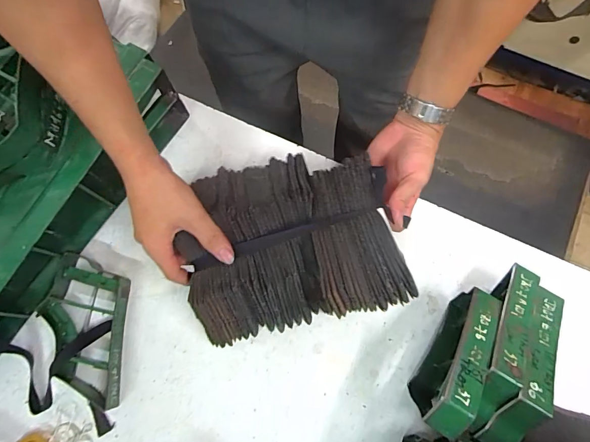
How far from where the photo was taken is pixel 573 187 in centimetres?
118.6

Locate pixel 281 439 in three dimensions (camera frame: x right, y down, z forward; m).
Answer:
(-0.015, 0.256, 0.412)

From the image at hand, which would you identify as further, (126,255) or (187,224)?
(126,255)

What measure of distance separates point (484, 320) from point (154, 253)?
36.0 centimetres

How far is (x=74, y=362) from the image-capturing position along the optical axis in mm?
426

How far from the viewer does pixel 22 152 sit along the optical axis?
0.388 meters

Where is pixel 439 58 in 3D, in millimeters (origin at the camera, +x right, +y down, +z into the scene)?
(151, -170, 370)

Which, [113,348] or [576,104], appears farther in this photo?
[576,104]

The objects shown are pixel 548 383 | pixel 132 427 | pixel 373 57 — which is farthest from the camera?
pixel 373 57

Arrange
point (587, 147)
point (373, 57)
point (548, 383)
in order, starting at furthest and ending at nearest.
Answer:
point (587, 147) > point (373, 57) > point (548, 383)

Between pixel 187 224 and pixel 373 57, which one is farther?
pixel 373 57

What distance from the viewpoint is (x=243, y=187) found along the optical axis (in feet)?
1.368

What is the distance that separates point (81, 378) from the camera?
42.9 centimetres

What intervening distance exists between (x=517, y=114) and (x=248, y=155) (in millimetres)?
1226

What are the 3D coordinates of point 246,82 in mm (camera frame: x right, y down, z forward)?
(-83, -236, 602)

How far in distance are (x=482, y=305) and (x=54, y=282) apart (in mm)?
514

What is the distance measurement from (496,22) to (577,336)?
1.307 ft

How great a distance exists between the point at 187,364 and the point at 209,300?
0.113m

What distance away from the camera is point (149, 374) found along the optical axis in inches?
17.30

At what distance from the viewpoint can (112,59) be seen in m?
0.336

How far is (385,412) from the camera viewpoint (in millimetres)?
419

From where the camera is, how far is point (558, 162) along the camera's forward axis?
1.224 m

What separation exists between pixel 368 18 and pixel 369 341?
40.7 cm
